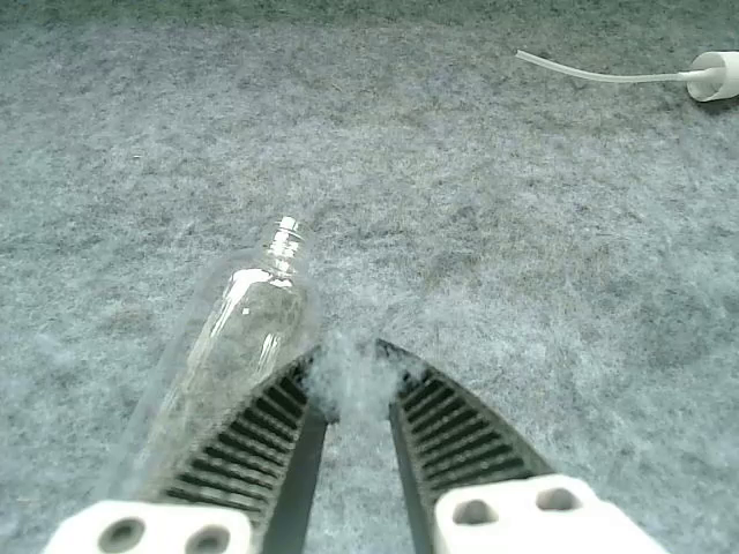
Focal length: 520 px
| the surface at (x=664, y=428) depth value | 17.7 centimetres |
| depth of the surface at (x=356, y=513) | 15.7 centimetres |
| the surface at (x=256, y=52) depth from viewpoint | 26.0 centimetres |
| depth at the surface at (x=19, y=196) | 20.8 centimetres |
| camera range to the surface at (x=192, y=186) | 21.5 centimetres |
